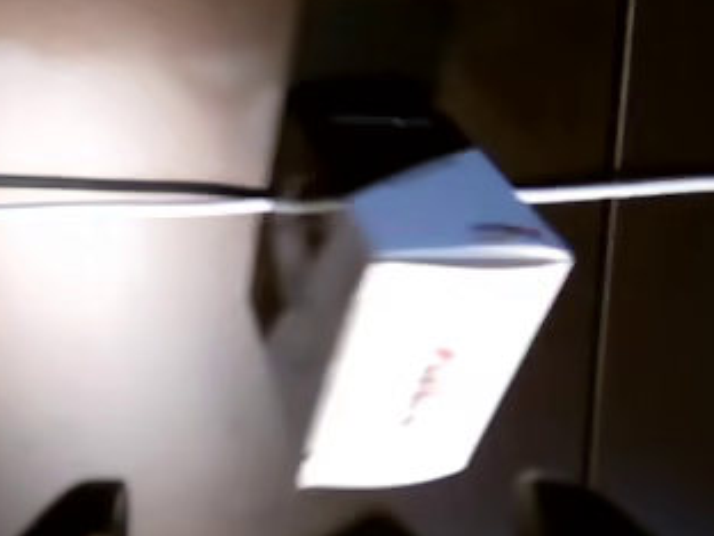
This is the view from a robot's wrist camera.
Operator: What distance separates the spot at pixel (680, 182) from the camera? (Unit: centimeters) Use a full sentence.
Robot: The spot at pixel (680, 182) has a depth from the camera of 21.1 cm.
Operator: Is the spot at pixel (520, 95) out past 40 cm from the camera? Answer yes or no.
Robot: No.
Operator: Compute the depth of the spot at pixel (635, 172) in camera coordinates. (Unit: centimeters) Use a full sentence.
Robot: Measured from the camera, the spot at pixel (635, 172) is 20.6 cm away.
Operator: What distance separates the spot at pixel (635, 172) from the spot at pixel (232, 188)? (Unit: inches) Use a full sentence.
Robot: A straight line from the spot at pixel (635, 172) to the spot at pixel (232, 188) would be 4.8 in long.
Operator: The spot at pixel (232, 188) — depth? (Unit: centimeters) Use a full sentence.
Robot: Relative to the camera, the spot at pixel (232, 188) sits at a depth of 17.3 cm.
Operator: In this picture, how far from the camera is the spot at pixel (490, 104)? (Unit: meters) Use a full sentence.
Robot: Along the camera's viewing axis, the spot at pixel (490, 104) is 0.185 m out.
